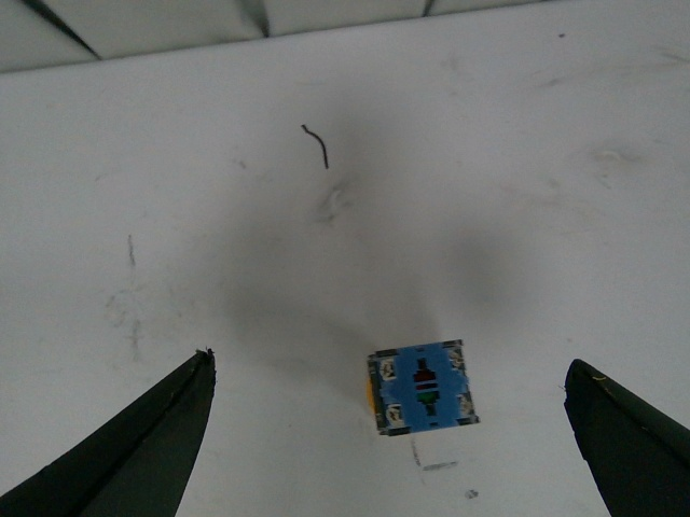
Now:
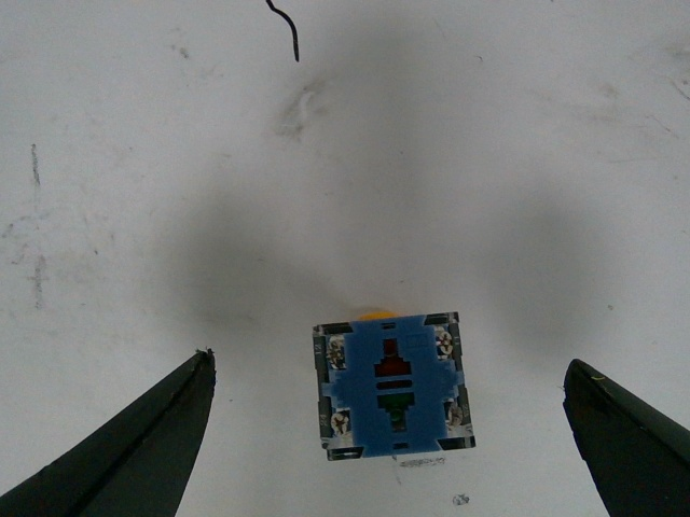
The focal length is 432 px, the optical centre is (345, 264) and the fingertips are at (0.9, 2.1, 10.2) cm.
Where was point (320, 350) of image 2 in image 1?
[374, 370]
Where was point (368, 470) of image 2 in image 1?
[399, 474]
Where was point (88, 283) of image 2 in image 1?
[175, 340]
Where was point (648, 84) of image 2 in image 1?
[580, 178]
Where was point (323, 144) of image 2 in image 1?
[350, 228]
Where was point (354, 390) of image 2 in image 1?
[402, 391]
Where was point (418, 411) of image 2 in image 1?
[442, 402]
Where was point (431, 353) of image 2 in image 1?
[447, 366]
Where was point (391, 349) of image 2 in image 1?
[422, 364]
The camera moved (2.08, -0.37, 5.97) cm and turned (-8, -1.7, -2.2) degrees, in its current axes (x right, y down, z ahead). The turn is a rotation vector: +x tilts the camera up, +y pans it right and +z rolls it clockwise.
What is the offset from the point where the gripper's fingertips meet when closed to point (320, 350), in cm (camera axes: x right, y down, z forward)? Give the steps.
Same point in image 1: (374, 370)
Lens distortion: small
With the camera's turn undone = (374, 370) rotated by (8, 1.7, 2.2) degrees = (383, 309)
Parallax in x = 383 - 320 = 63 px
Pixels from centre = 383 - 345 = 38 px
Depth = (focal length · move right - pixels from centre · move ahead) / parallax = (432 · 2.08 - 38 · 5.97) / 63 = (898.56 - 226.86) / 63 = 671.7 / 63 = 10.7 cm
Right of the camera = (x - centre x) · depth / focal length = (320 - 345) · 10.7 / 432 = -0.6 cm
Down from the camera = (y - centre y) · depth / focal length = (350 - 264) · 10.7 / 432 = 2.1 cm
Offset = (right, down, depth) - fingertips = (-0.6, 2.1, 10.7) - (0.9, 2.1, 10.2) = (-1.5, 0.0, 0.5) cm
Between the fingers? yes
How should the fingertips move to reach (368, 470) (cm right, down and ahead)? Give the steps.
Same point in image 1: (399, 474)
Lens distortion: small
With the camera's turn undone = (399, 474) rotated by (8, 1.7, 2.2) degrees = (402, 406)
Parallax in y = 406 - 470 = -64 px
Pixels from centre = 406 - 264 = 142 px
Depth = (focal length · move down - pixels from centre · move ahead) / parallax = (432 · (-0.37) - 142 · 5.97) / (-64) = (-159.84 - 847.74) / (-64) = -1007.58 / (-64) = 15.7 cm
Right of the camera = (x - centre x) · depth / focal length = (368 - 345) · 15.7 / 432 = 0.8 cm
Down from the camera = (y - centre y) · depth / focal length = (470 - 264) · 15.7 / 432 = 7.5 cm
Offset = (right, down, depth) - fingertips = (0.8, 7.5, 15.7) - (0.9, 2.1, 10.2) = (-0.1, 5.4, 5.5) cm
Between the fingers? no
